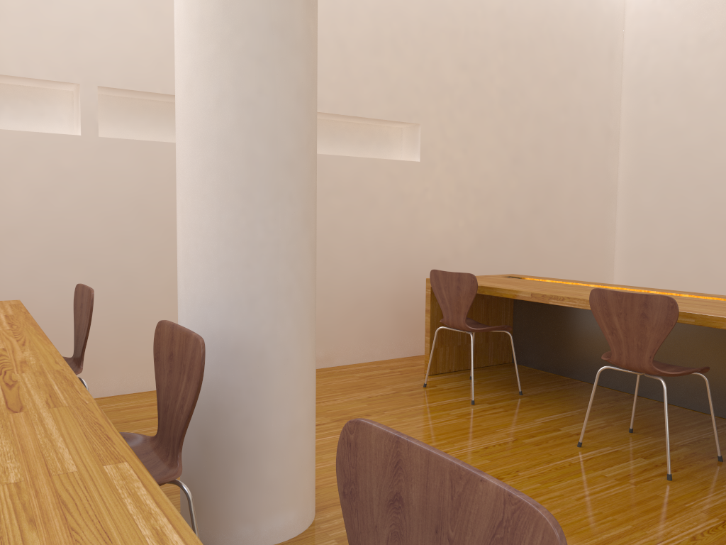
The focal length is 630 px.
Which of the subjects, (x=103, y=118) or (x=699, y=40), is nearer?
(x=103, y=118)

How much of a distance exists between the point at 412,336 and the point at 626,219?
242 centimetres

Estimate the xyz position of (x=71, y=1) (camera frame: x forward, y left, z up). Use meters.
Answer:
(3.16, 1.47, 1.36)

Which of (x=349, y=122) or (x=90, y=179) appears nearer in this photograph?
(x=90, y=179)

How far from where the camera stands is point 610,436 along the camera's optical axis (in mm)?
2849

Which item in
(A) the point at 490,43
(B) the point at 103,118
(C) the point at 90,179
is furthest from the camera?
(A) the point at 490,43

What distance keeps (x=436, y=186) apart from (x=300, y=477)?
9.73 ft

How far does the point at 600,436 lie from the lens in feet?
9.31

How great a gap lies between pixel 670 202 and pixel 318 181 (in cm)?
308

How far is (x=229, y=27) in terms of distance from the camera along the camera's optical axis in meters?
1.71

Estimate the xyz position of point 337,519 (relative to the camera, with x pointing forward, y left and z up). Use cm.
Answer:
(202, 8, -79)

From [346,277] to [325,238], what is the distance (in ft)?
0.99

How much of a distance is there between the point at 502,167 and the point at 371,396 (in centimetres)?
228

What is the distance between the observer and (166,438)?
154cm

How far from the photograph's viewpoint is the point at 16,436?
3.32ft

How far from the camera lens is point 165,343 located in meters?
1.62

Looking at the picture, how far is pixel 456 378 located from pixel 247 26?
2684mm

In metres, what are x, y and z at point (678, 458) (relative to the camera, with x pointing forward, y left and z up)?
(2.58, -1.29, -0.76)

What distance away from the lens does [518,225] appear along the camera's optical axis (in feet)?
16.4

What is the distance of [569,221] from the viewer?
5313mm

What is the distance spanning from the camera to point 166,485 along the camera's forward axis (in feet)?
7.45

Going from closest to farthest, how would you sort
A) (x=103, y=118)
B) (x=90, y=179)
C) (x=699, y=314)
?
(x=699, y=314) → (x=90, y=179) → (x=103, y=118)

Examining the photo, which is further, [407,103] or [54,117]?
[407,103]
